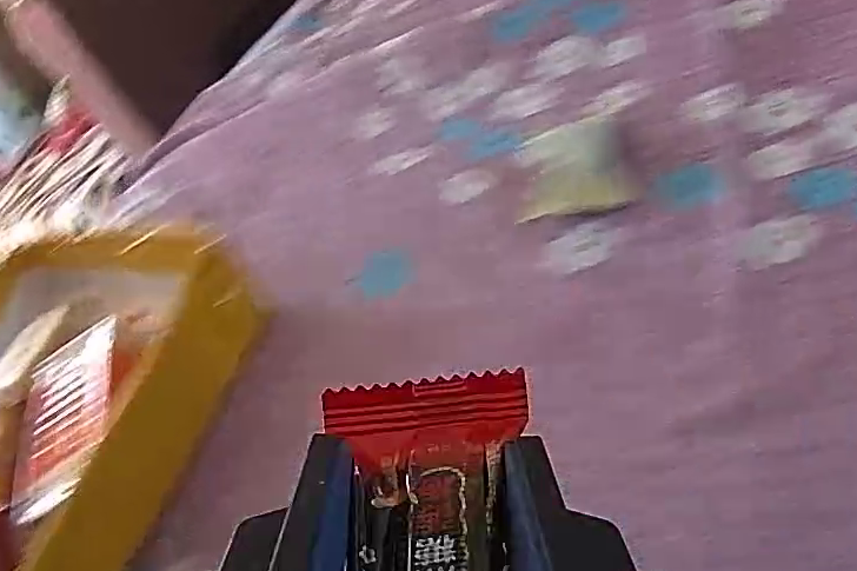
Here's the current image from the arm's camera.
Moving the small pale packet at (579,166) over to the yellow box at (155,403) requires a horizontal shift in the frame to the left.
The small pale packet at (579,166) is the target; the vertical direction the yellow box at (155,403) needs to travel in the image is up.
